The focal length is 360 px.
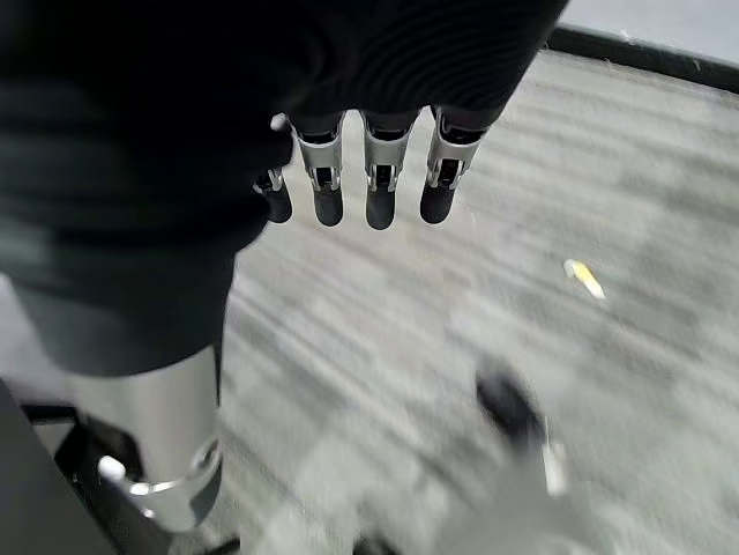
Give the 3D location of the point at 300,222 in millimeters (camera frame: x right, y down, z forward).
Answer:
(-108, -160, 837)

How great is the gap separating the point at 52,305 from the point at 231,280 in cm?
2.9

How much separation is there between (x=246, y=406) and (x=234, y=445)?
0.244 ft

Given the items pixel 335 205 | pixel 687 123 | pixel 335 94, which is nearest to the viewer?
pixel 335 94

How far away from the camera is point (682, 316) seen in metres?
0.568

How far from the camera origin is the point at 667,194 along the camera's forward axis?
62.7 cm

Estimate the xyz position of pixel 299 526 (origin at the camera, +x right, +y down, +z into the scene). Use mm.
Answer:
(-84, 404, 641)

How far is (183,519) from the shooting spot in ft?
0.328

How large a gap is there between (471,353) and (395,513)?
293 millimetres

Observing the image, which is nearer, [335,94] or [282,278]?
[335,94]

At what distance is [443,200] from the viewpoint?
190 mm

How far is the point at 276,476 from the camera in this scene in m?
0.677

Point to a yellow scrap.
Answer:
(583, 279)

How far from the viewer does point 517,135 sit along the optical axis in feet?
2.442

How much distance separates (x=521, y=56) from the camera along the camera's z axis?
0.079 meters

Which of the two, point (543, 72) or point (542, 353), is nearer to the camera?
point (542, 353)

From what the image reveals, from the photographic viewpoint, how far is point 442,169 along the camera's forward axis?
6.50 inches

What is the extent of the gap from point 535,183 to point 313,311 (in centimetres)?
49.6
